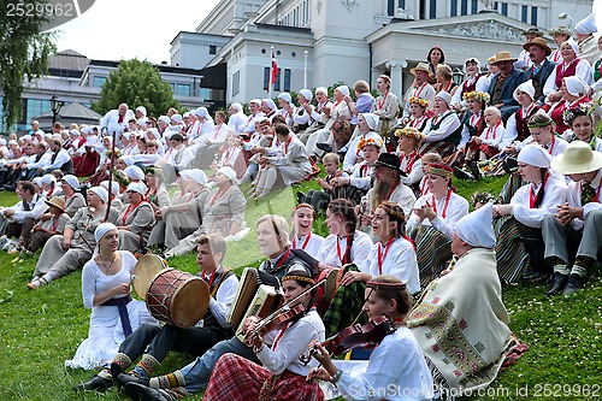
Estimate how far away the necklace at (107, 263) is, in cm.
848.4
